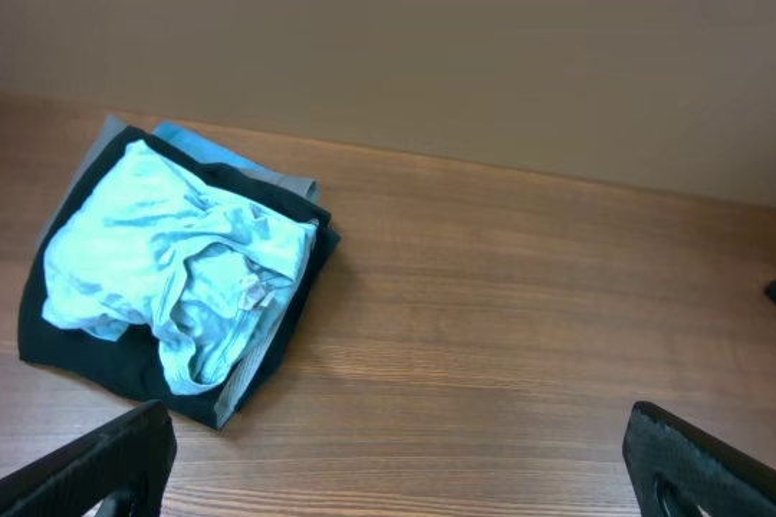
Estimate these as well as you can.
Report the distance the cloth at pixel (174, 257) lies ahead of the fingertips along the gripper's heading. Measure in inches. Roughly is fine.
The along-axis distance from the fingertips to the cloth at pixel (174, 257) works out to 11 inches.
Which side would I find the cloth at pixel (174, 257) on relative to my fingers, left or right?
Measured against the claw, the cloth at pixel (174, 257) lies left.
